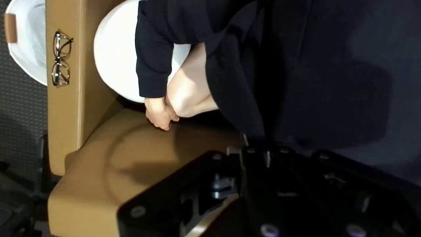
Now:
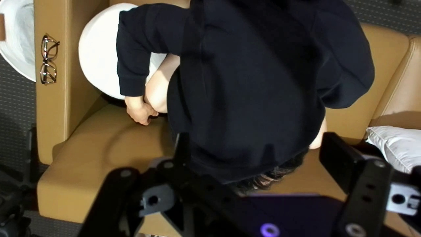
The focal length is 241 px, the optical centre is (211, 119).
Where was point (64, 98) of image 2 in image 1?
[78, 102]
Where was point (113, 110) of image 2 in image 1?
[129, 115]
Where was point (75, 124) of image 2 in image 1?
[89, 130]
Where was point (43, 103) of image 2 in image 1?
[55, 108]
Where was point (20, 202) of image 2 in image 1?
[31, 214]
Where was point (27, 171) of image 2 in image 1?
[39, 180]
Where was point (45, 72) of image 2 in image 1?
[57, 73]
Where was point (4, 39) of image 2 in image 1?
[15, 41]
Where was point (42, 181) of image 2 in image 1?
[54, 194]
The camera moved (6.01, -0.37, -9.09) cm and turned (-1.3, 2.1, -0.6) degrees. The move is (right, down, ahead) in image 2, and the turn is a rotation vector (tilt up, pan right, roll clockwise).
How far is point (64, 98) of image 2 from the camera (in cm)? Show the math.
In image 1: (78, 102)
Lens distortion: small
Corrected for the turn = (78, 102) rotated by (1.3, -2.1, 0.6) degrees = (66, 95)
Shift in y = 95 − 98 = -3 px, too small to triangulate
Depth ≈ 75.7 cm
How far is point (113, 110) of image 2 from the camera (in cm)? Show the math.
In image 1: (129, 115)
Lens distortion: small
Corrected for the turn = (129, 115) rotated by (1.3, -2.1, 0.6) degrees = (119, 109)
Shift in x = 119 − 113 = 6 px, too small to triangulate
Depth ≈ 96.6 cm
